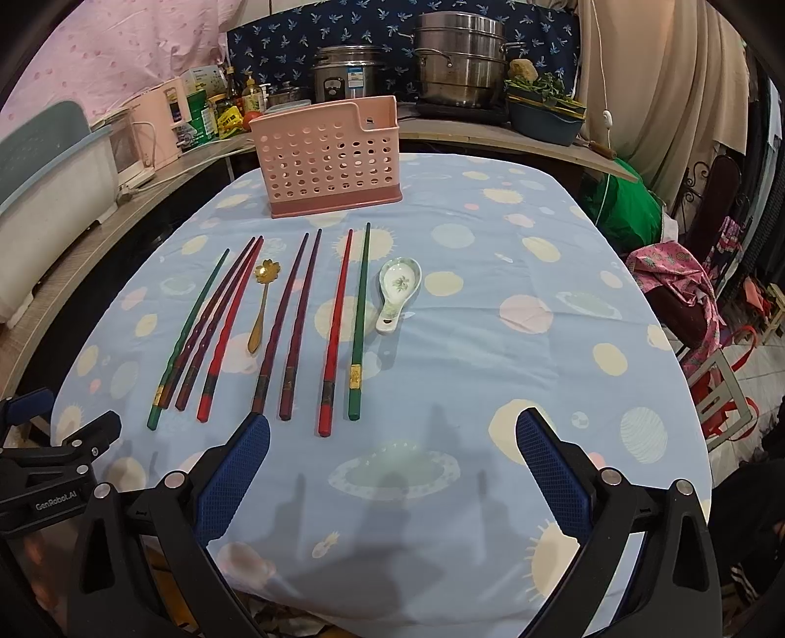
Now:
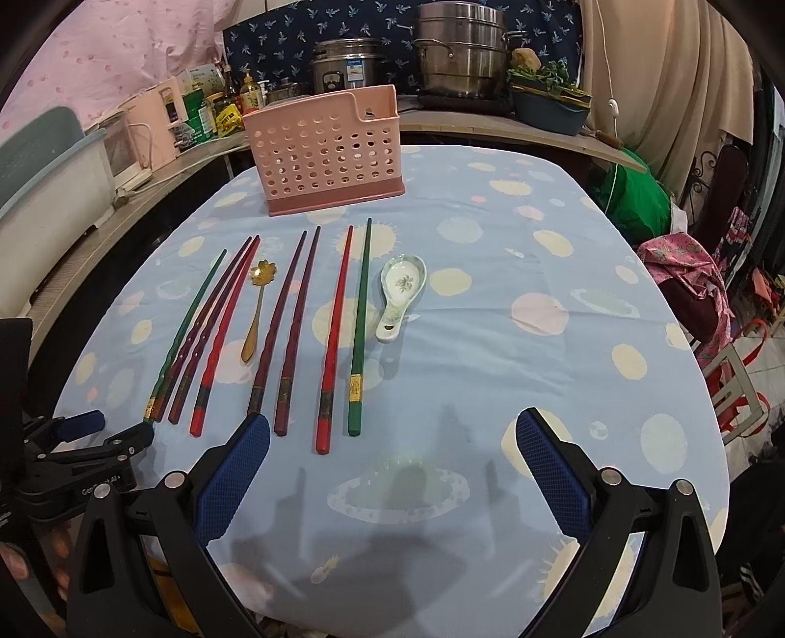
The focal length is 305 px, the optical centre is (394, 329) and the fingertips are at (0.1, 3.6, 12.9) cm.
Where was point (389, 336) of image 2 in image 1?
[389, 328]
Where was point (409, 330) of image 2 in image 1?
[405, 327]
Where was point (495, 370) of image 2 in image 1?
[485, 364]
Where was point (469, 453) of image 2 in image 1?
[460, 438]
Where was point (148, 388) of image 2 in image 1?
[156, 378]
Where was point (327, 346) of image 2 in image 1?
[329, 340]
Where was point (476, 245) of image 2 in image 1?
[468, 249]
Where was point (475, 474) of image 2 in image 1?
[464, 457]
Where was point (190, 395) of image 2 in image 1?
[197, 383]
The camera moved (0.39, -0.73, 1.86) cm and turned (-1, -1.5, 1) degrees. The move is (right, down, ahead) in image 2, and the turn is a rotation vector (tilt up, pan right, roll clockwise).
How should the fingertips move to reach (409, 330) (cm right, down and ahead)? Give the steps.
Same point in image 1: (405, 327)
Lens distortion: small
Corrected for the turn = (405, 327) rotated by (1, 1.5, -1) degrees = (413, 321)
Disparity in y = 321 − 330 = -9 px, too small to triangulate
Estimated depth ≈ 22.2 cm
Right of the camera = (x − centre x) × depth / focal length = (409 − 394) × 22.2 / 305 = 1.1 cm
Down from the camera = (y − centre y) × depth / focal length = (330 − 329) × 22.2 / 305 = 0.1 cm
Offset = (right, down, depth) − fingertips = (1.1, 0.1, 22.2) − (0.1, 3.6, 12.9) = (1.0, -3.5, 9.3) cm
Would closing now pinch that exact spot? no
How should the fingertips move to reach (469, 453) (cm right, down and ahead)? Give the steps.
Same point in image 1: (460, 438)
Lens distortion: too large to triangulate
Estimated depth ≈ 16.0 cm
Right of the camera ≈ 4.3 cm
Down from the camera ≈ 7.1 cm
Offset = (right, down, depth) − fingertips = (4.3, 7.1, 16.0) − (0.1, 3.6, 12.9) = (4.2, 3.5, 3.1) cm
Would closing now pinch that exact spot? no
